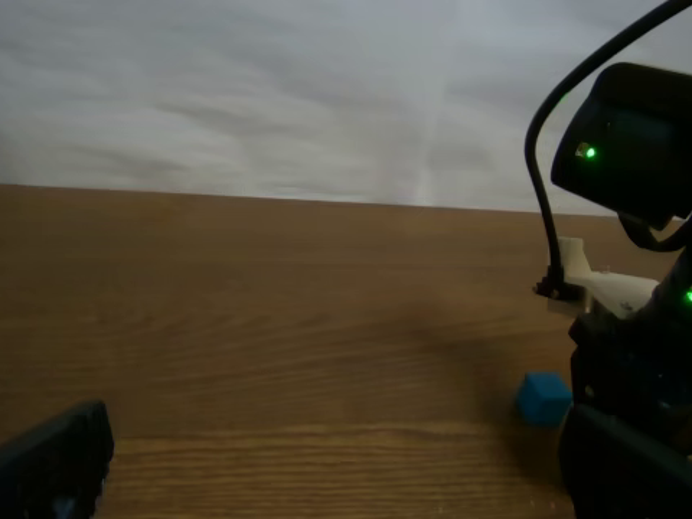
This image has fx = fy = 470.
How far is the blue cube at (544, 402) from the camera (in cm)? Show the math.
Real size: about 3.8 cm
Edges: (544, 372), (544, 426)
Apparent size = 426 - 372 = 54 px
Distance from the camera = focal length * real size / apparent size = 470 * 3.8 / 54 = 33.1 cm
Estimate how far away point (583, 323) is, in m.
0.266
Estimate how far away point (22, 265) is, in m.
0.429
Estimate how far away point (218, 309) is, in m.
0.413
